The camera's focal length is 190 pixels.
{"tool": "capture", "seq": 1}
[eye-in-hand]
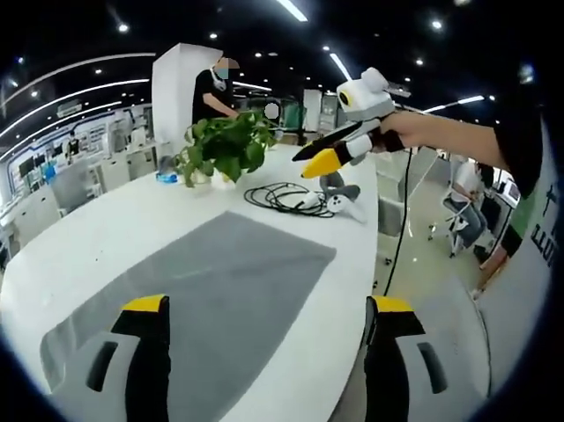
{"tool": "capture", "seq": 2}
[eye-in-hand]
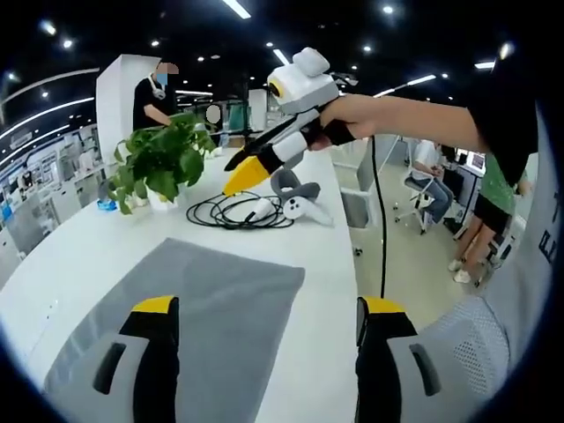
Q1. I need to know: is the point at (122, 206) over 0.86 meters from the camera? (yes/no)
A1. No

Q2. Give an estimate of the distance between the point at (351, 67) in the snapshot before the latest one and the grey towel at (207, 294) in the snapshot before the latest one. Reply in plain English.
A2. The 3D distance between the point at (351, 67) in the snapshot before the latest one and the grey towel at (207, 294) in the snapshot before the latest one comes to 5.53 meters.

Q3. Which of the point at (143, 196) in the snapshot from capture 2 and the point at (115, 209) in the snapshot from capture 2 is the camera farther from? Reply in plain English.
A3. Between the point at (143, 196) in the snapshot from capture 2 and the point at (115, 209) in the snapshot from capture 2, the more distant from the lens is the point at (115, 209) in the snapshot from capture 2.

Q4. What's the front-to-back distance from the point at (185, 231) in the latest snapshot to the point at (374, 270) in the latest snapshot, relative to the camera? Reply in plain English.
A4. The depth of the point at (374, 270) in the latest snapshot exceeds that of the point at (185, 231) in the latest snapshot by 0.93 meters.

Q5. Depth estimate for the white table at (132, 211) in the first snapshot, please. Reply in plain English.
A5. The range from the camera to the white table at (132, 211) in the first snapshot is 0.53 meters.

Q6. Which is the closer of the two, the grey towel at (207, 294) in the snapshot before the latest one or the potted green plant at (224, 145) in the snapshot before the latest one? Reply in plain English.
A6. From the camera's viewpoint, the closer of the grey towel at (207, 294) in the snapshot before the latest one and the potted green plant at (224, 145) in the snapshot before the latest one is the grey towel.

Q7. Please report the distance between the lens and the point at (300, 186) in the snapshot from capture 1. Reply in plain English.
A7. The point at (300, 186) in the snapshot from capture 1 sits 0.73 meters from the camera.

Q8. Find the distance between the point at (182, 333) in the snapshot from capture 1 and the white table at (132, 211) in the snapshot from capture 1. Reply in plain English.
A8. The distance separating the point at (182, 333) in the snapshot from capture 1 and the white table at (132, 211) in the snapshot from capture 1 is roughly 0.53 meters.

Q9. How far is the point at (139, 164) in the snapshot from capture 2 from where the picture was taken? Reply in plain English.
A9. Seen from the camera, the point at (139, 164) in the snapshot from capture 2 lies at a depth of 0.40 meters.

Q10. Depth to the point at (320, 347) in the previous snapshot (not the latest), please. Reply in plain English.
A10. Looking through the camera, the point at (320, 347) in the previous snapshot (not the latest) is about 0.22 meters away.

